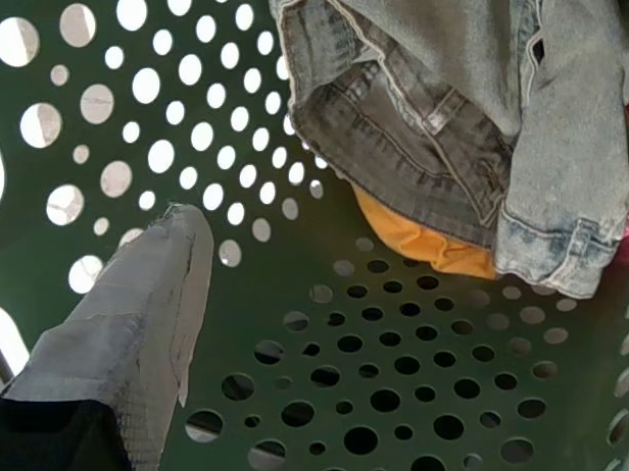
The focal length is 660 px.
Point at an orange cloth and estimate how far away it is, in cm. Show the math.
Position in the image: (413, 240)
Opposite edges: (363, 213), (493, 276)
Size in the image = √((493 − 363)² + (276 − 213)²) = 144 px
Physical size ≈ 10.2 cm
Depth = focal length × physical size / size in the image = 660 × 10.2 / 144 = 46.7 cm
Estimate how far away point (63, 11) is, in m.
0.273
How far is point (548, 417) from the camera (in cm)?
36.2
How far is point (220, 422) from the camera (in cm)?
36.1
